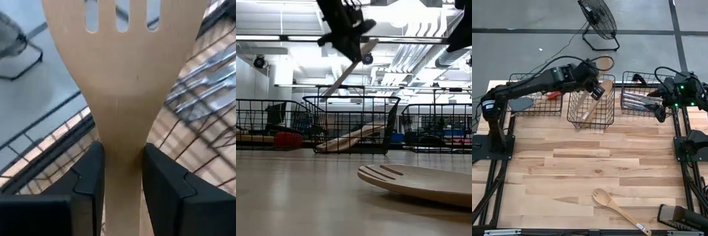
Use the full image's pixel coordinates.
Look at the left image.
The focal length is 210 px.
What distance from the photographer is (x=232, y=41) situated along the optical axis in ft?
1.515

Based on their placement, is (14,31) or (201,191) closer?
(201,191)

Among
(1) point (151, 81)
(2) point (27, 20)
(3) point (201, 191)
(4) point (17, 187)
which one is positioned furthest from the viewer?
(2) point (27, 20)

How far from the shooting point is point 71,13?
0.079m

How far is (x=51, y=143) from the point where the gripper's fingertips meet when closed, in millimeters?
282

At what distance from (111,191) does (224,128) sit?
0.331m

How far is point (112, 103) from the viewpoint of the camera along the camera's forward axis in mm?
91

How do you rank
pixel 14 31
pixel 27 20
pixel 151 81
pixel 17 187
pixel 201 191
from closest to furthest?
1. pixel 201 191
2. pixel 151 81
3. pixel 17 187
4. pixel 14 31
5. pixel 27 20

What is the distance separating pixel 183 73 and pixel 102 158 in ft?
1.259

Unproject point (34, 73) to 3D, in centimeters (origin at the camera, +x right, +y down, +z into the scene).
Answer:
(-61.8, -33.1, 152.8)

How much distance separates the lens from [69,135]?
37.1 centimetres

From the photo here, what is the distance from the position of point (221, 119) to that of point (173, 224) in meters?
0.363

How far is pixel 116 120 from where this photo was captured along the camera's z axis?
0.094 metres

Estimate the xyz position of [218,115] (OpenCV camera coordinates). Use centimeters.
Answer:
(17.8, -0.4, 39.2)

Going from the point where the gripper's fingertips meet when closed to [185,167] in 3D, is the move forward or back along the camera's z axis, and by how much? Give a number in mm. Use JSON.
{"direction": "forward", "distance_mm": 246}

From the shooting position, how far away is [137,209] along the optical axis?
116 millimetres

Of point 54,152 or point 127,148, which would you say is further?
point 54,152

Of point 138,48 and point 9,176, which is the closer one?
point 138,48

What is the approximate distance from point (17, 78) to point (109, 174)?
162.1 cm

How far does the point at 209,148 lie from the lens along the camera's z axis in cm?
36.7

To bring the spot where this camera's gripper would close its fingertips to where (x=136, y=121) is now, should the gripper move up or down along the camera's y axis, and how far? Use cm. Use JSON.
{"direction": "up", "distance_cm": 1.9}

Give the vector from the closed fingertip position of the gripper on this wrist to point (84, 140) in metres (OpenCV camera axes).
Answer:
(-0.062, 0.021, 0.268)

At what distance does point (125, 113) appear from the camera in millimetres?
93

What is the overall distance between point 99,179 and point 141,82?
0.042 meters

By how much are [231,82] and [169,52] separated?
0.388 meters

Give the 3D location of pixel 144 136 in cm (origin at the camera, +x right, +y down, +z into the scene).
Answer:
(1.2, 0.8, 9.8)

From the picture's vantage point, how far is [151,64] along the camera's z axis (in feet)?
0.281
